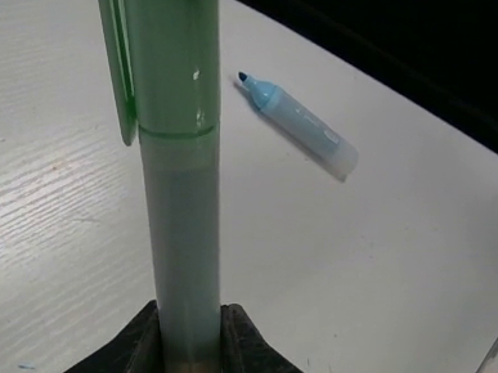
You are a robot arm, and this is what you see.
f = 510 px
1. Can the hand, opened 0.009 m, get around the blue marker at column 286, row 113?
no
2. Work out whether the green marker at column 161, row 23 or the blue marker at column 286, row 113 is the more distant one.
the blue marker
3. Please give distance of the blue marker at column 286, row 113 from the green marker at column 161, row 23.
0.274 m
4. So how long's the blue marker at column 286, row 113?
0.107 m
